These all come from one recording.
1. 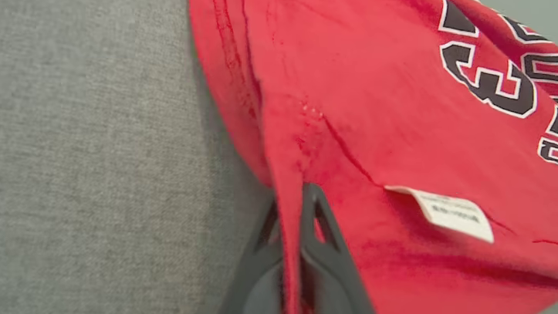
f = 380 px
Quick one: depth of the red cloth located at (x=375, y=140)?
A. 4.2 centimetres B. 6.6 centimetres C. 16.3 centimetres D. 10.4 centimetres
C

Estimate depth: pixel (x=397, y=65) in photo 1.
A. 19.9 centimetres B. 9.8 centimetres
A

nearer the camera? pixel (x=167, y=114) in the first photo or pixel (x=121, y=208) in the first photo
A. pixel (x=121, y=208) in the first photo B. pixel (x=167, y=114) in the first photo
A

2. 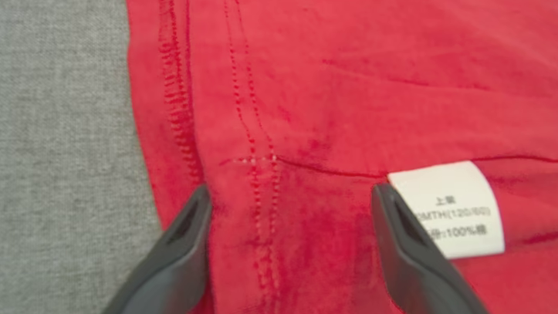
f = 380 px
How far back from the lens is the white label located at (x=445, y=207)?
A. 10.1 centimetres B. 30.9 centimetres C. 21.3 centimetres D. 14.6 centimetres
A

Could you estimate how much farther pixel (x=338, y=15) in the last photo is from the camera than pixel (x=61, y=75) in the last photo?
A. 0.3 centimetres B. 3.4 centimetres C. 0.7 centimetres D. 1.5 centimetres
B

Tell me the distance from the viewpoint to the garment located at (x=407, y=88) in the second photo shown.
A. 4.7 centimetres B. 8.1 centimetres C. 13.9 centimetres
C

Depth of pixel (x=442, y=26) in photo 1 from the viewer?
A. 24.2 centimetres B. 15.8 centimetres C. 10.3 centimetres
A

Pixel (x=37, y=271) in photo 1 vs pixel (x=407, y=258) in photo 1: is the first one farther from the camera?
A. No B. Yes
A

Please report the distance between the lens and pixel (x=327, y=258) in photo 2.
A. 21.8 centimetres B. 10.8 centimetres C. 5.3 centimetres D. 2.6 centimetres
B

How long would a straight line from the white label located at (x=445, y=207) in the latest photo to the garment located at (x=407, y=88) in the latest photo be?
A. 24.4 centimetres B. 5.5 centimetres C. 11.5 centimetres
B

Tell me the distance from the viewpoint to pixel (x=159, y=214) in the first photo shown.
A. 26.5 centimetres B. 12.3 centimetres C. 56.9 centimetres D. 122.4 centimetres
B

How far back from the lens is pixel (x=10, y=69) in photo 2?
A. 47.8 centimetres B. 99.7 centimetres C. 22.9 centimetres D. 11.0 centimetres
D

